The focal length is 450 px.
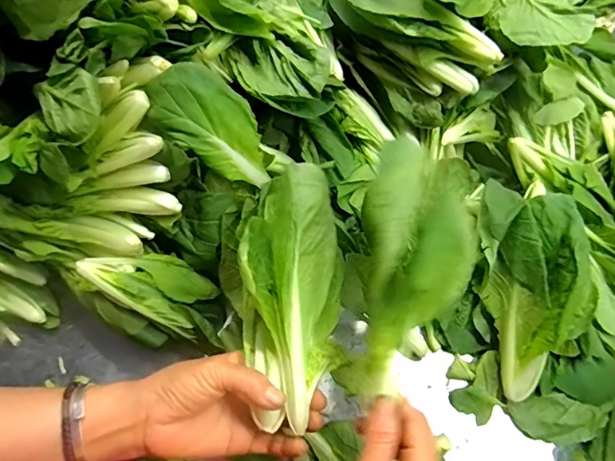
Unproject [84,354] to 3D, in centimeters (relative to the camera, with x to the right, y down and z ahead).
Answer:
(-21.4, 11.9, 44.2)

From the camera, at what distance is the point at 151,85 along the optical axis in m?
0.38

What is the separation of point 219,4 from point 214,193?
0.552ft

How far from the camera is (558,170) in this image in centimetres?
44.1

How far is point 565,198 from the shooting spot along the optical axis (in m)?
0.40

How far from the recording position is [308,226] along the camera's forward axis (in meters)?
0.37

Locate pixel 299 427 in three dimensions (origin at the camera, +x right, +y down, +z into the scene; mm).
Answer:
(-6, 143, 330)

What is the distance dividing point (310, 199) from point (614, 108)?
13.45 inches

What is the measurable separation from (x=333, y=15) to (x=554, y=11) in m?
0.20

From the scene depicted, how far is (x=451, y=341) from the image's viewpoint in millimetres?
433

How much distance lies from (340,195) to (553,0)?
25.3 cm

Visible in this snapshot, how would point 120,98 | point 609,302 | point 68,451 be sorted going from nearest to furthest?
point 68,451 → point 120,98 → point 609,302

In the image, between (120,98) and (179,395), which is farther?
(120,98)

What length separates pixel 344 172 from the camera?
0.45 meters

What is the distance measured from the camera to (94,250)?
40.1 cm

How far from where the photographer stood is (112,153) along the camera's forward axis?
0.39 meters

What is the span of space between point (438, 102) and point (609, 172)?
0.20m

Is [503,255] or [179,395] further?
[503,255]

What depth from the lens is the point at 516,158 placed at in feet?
1.46

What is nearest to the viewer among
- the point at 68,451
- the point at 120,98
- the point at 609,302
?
the point at 68,451

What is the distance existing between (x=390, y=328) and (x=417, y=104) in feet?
0.75

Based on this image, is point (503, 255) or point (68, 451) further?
point (503, 255)

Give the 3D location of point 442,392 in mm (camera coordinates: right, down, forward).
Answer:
(129, 155, 432)
